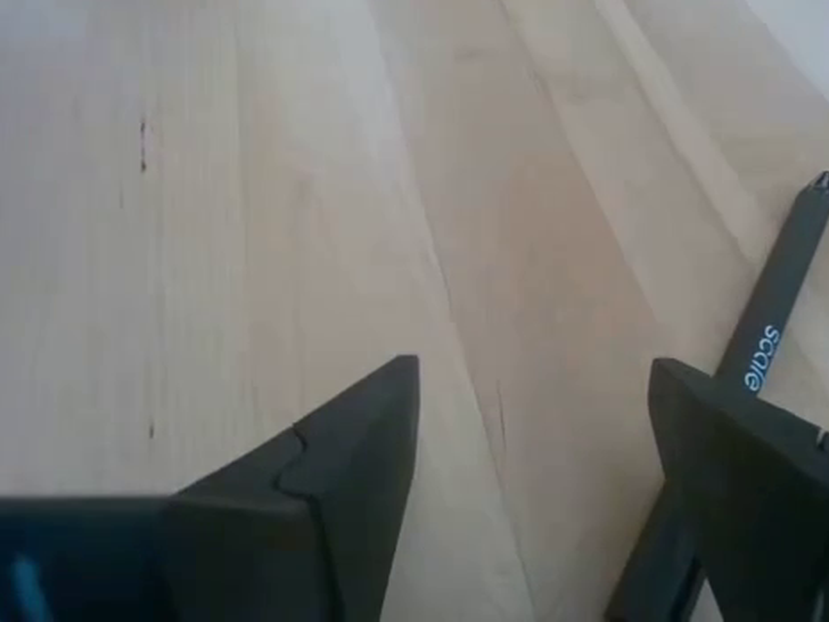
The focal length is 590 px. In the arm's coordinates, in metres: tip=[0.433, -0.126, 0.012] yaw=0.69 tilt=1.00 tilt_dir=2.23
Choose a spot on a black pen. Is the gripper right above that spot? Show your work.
Black pen: at (772, 328)
Where the gripper would land: (523, 440)
Offset right in the picture ~ 0.059 m
Offset up in the picture ~ 0.026 m
Picture right, in the arm's axes = (cos(yaw), sin(yaw)) = (cos(0.69), sin(0.69)) = (0.771, 0.637)
Picture up, in the arm's axes = (-sin(yaw), cos(yaw)) = (-0.637, 0.771)
Move = offset right * picture right + offset up * picture up = 0.059 * (0.771, 0.637) + 0.026 * (-0.637, 0.771) = (0.029, 0.058) m
Goal = tip + move = (0.433, -0.126) + (0.029, 0.058) = (0.462, -0.068) m
Distance to move = sqrt(0.029**2 + 0.058**2) = 0.065 m
Lined up (within 0.02 m)? 0.065 >= 0.02, so no
